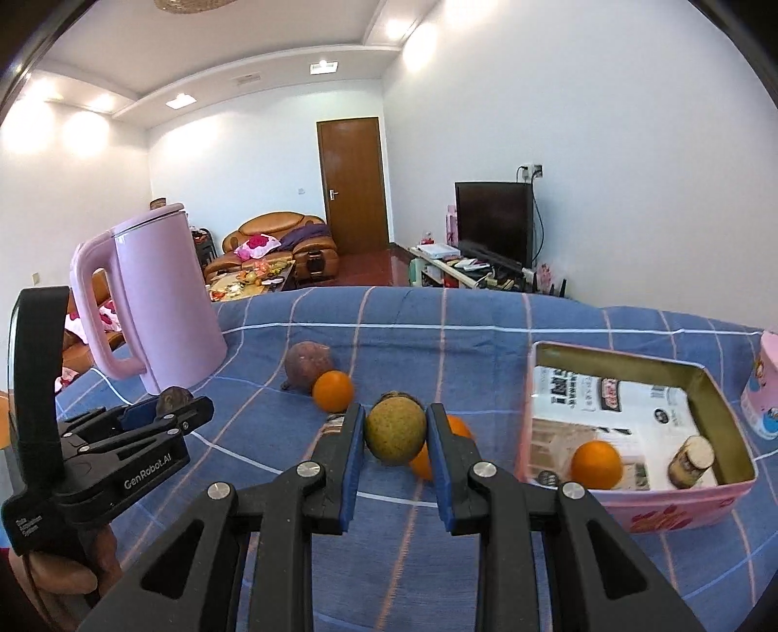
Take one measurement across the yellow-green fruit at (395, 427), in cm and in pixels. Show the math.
True size ≈ 2.7 cm
Edge pixels: (395, 396), (395, 465)
Apparent size = 465 − 396 = 69 px
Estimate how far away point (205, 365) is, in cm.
32.5
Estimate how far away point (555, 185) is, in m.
1.218
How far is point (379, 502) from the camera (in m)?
0.175
